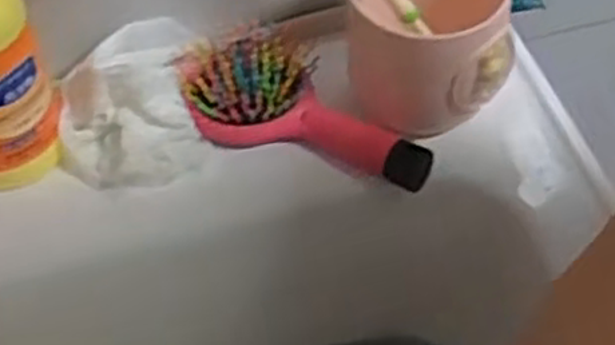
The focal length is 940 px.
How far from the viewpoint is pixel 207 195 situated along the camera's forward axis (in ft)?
1.659

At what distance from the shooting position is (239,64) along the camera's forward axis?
514 millimetres

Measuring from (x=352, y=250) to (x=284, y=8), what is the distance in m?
0.155

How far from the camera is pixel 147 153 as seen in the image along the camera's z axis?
50.7 cm

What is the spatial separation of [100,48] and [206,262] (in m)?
0.131

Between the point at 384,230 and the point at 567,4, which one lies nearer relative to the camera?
the point at 384,230

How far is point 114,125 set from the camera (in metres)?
0.515

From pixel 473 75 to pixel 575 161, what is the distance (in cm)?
9.4

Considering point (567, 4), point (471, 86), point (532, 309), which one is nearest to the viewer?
point (471, 86)

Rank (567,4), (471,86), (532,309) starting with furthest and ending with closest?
(567,4) → (532,309) → (471,86)

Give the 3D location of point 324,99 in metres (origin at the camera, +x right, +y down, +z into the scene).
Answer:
(0.009, -0.040, 0.511)

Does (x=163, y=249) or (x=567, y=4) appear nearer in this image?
(x=163, y=249)

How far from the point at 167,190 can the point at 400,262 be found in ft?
0.437

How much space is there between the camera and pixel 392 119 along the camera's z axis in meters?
0.506

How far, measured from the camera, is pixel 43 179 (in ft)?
1.678

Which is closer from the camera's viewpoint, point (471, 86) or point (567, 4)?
point (471, 86)

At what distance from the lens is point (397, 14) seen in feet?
1.629

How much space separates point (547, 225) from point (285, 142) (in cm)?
15.9

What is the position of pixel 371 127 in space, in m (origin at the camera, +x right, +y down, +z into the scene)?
(0.035, -0.024, 0.511)

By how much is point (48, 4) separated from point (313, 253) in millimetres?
196

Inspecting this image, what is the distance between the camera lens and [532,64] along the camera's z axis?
19.85 inches

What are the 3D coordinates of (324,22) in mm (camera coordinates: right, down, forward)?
(10, -92, 572)

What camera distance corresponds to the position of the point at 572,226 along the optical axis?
536 millimetres
